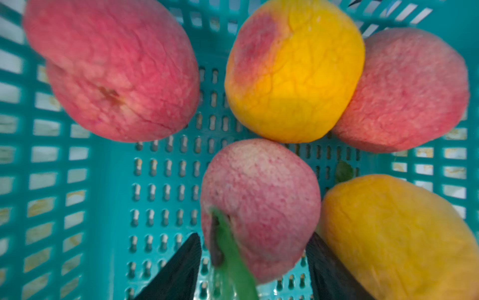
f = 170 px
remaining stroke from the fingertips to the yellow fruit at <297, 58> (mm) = 12
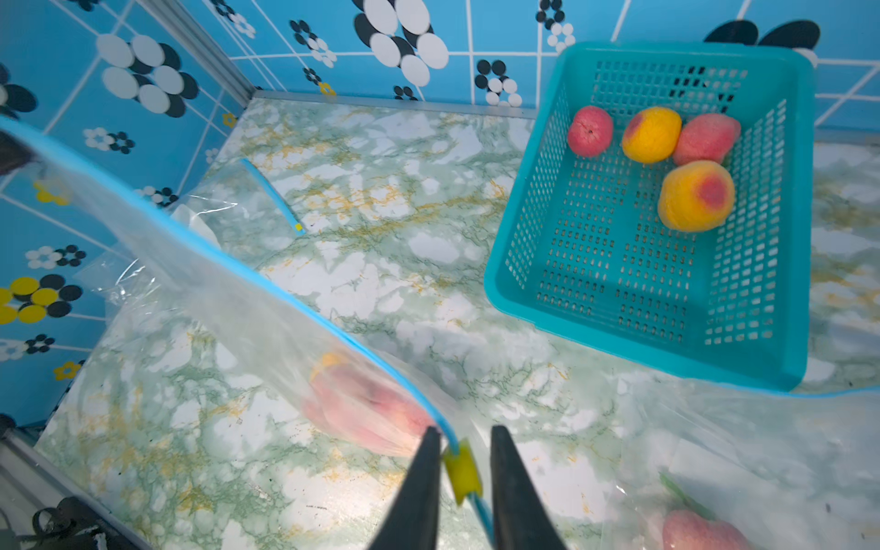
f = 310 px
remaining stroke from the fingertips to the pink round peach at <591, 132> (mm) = 387
